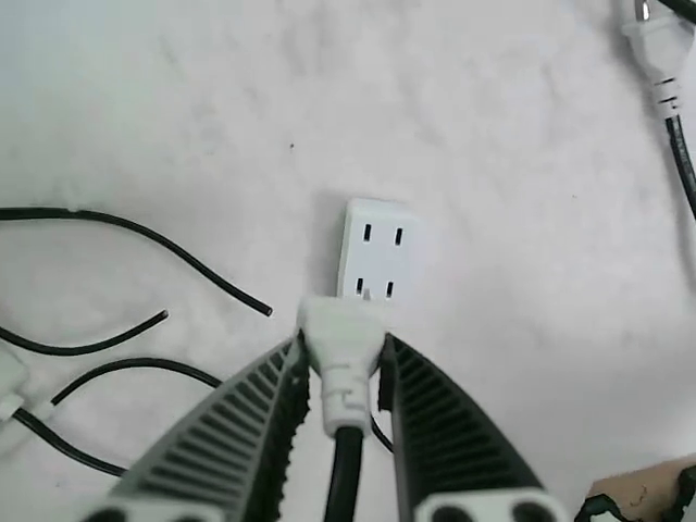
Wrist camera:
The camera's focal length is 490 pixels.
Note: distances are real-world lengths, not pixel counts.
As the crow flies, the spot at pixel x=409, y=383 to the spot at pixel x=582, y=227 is 121 mm.
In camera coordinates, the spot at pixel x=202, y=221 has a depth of 194 mm.
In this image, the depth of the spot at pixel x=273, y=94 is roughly 172 mm.
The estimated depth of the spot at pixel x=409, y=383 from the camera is 111 mm.
